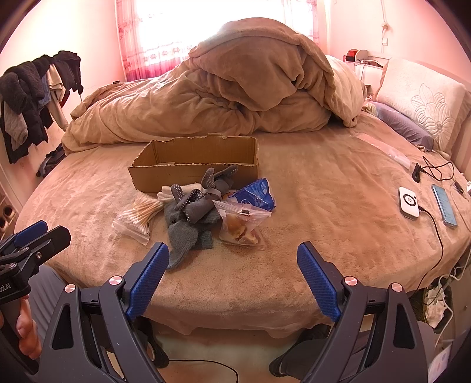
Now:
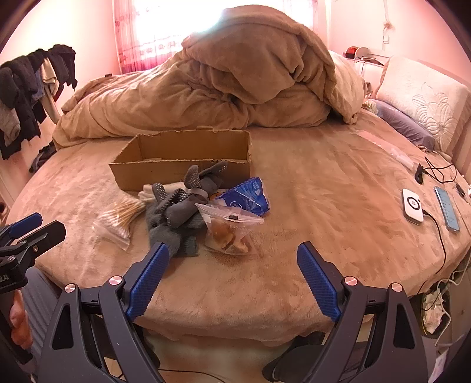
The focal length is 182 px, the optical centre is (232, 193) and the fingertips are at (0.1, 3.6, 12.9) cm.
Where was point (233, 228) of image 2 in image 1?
[245, 221]
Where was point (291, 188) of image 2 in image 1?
[294, 188]
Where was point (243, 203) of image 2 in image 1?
[252, 201]
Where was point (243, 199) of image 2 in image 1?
[253, 197]
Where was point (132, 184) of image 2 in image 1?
[150, 186]
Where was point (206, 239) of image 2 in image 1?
[221, 232]
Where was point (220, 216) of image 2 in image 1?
[234, 210]
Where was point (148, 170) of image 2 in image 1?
[166, 173]
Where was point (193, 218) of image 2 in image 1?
[209, 214]
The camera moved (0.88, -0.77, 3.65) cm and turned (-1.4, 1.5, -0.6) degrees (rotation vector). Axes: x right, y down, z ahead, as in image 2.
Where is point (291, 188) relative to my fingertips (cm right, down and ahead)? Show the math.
Match in image 1: (294, 188)
Lens distortion: small
Without the rotation = (294, 188) rotated by (1.4, -1.5, 0.6) degrees = (289, 184)
Parallax in y = 184 - 188 = -4 px, too small to triangulate
Depth ≈ 31.6 cm
Right of the camera ≈ 10.6 cm
Down from the camera ≈ -1.0 cm
Offset = (right, down, depth) - fingertips = (10.6, -1.0, 31.6) - (0.1, 3.6, 12.9) = (10.5, -4.6, 18.7) cm
Between the fingers? no
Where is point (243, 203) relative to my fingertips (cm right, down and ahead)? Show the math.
Match in image 1: (252, 201)
Lens distortion: small
Without the rotation = (252, 201) rotated by (1.4, -1.5, 0.6) degrees = (247, 197)
Parallax in y = 197 - 203 = -6 px, too small to triangulate
Depth ≈ 25.1 cm
Right of the camera = (x - centre x) × depth / focal length = (243 - 232) × 25.1 / 182 = 1.5 cm
Down from the camera = (y - centre y) × depth / focal length = (203 - 193) × 25.1 / 182 = 1.4 cm
Offset = (right, down, depth) - fingertips = (1.5, 1.4, 25.1) - (0.1, 3.6, 12.9) = (1.4, -2.2, 12.2) cm
Between the fingers? no
